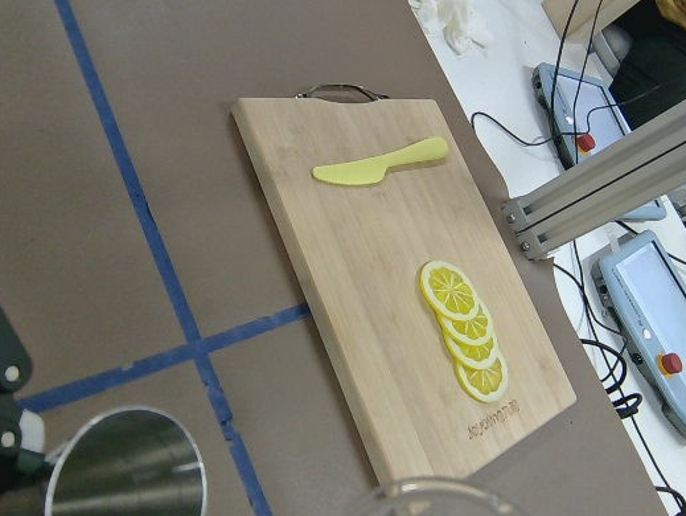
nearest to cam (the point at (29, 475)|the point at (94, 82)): the point at (29, 475)
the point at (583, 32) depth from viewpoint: 118.1 centimeters
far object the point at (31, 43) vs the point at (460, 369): the point at (460, 369)
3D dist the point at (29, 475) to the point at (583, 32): 124.9 centimeters
